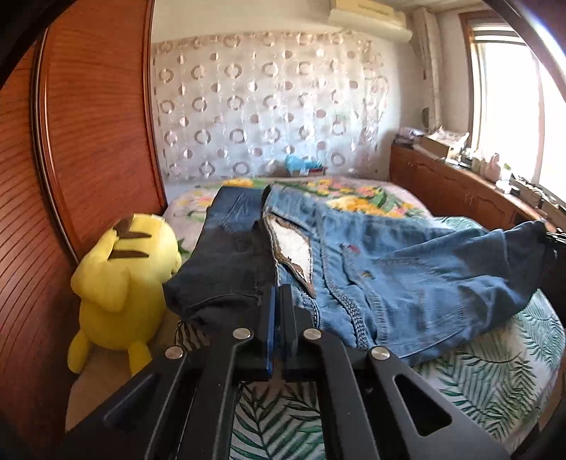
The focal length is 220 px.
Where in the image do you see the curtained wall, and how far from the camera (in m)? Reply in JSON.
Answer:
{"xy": [265, 117], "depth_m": 1.758}

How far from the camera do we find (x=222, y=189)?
0.380 metres

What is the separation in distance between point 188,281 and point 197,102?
6.507 ft

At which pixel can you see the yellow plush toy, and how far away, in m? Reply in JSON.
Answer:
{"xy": [124, 283], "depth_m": 0.348}

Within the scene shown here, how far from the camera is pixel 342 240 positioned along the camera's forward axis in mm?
283

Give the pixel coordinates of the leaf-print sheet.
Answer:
(495, 372)

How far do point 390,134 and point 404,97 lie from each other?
0.496 m

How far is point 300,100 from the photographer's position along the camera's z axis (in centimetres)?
169.6

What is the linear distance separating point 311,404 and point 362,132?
7.307 feet

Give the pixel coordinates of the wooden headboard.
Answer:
(81, 142)

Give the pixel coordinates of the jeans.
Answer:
[371, 269]

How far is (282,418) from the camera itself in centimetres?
14.0

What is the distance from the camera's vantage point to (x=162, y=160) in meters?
1.835

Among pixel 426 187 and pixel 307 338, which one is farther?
pixel 426 187

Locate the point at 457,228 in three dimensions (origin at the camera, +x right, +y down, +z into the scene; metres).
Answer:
(0.437, -0.024, 0.398)

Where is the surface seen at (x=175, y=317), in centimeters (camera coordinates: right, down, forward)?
(-25.5, 19.8, 47.9)

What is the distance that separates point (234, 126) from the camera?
177.0 cm

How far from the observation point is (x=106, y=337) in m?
0.318

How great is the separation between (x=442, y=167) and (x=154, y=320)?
1995mm

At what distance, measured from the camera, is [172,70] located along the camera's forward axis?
1.377m

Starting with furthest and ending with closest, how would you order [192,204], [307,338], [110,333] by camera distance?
[192,204], [110,333], [307,338]

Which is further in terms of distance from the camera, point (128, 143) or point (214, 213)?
point (128, 143)
